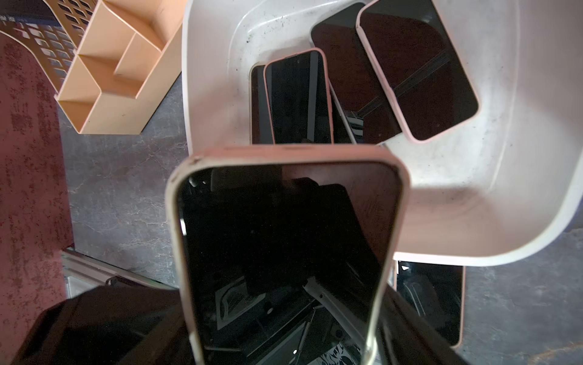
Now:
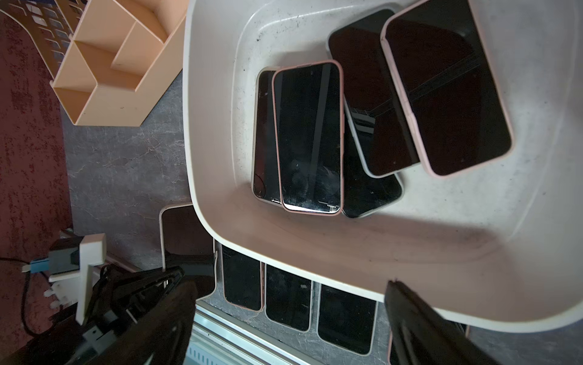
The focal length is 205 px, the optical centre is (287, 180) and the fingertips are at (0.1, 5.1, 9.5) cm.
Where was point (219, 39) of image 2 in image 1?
[213, 41]
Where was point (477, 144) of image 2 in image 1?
[451, 115]
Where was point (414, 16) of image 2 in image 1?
[382, 9]
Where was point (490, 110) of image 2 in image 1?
[458, 84]
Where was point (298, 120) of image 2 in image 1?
[289, 105]
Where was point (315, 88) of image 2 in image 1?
[304, 75]
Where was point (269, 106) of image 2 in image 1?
[262, 97]
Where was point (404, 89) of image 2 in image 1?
[381, 68]
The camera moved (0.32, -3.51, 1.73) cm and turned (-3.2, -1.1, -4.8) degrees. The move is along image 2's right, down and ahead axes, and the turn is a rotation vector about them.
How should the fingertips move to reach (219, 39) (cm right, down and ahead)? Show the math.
Match in image 1: (213, 41)
Lens distortion: small, but non-square pixels can throw off triangulation
Depth ≈ 24.3 cm
Right of the camera ≈ -8.1 cm
Down from the camera ≈ -15.6 cm
From the fingertips = (right, down, depth) - fingertips = (-8.1, -15.6, 24.3) - (0.1, 5.1, 9.5) = (-8.2, -20.7, 14.8) cm
Would closing now pinch that exact spot? no
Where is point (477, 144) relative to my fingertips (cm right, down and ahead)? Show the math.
Match in image 1: (451, 115)
Lens distortion: small, but non-square pixels can throw off triangulation
Depth ≈ 19.0 cm
Right of the camera ≈ 17.6 cm
Down from the camera ≈ -3.1 cm
From the fingertips = (right, down, depth) - fingertips = (17.6, -3.1, 19.0) - (0.1, 5.1, 9.5) = (17.5, -8.2, 9.5) cm
Would closing now pinch that exact spot? no
